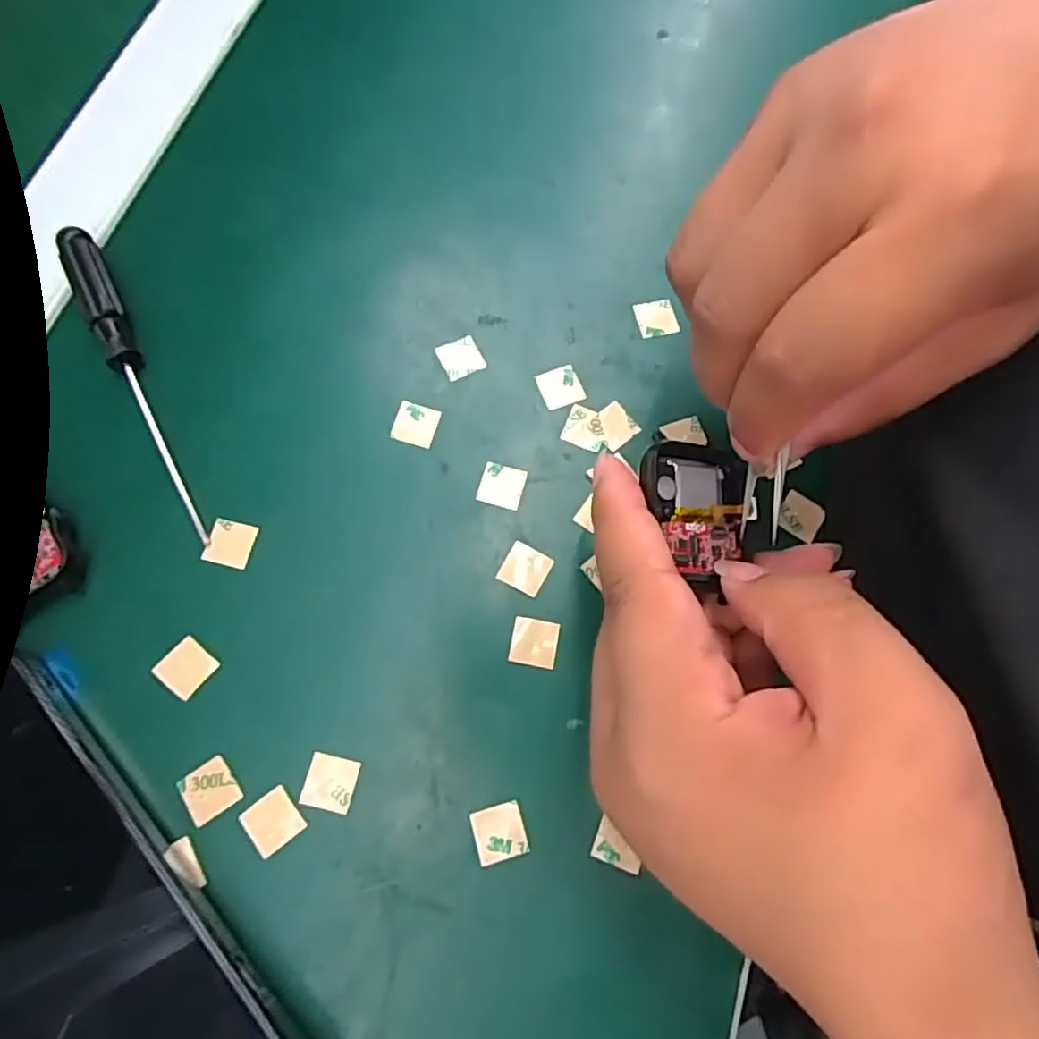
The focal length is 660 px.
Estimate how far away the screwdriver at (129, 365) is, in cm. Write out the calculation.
Opposite edges: (69, 226), (203, 545)
True size across the view ≈ 12.3 cm
Size in the image = √((203 - 69)² + (545 - 226)²) = 346 px
Depth = focal length · true size / size in the image = 660 · 12.3 / 346 = 23.5 cm
